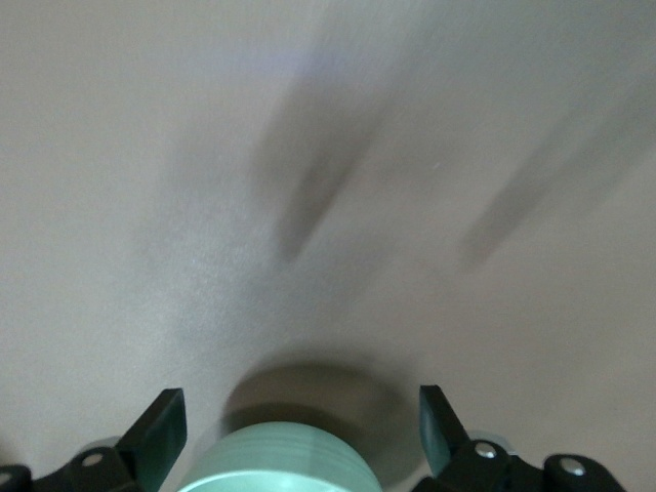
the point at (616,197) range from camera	18.1 cm.
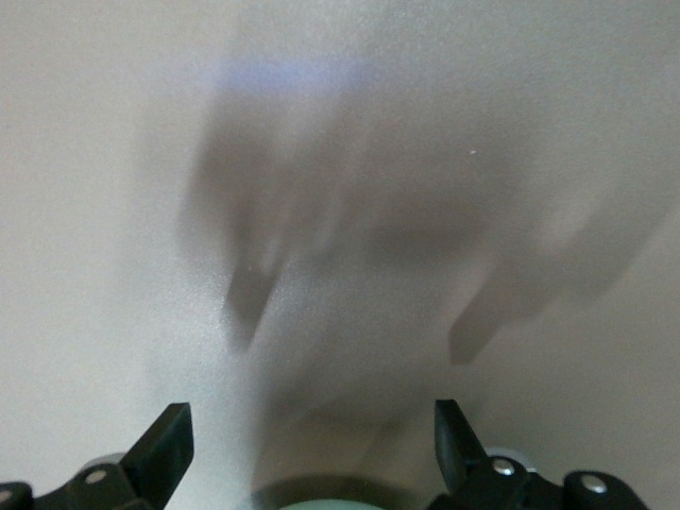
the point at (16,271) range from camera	15.9 cm.
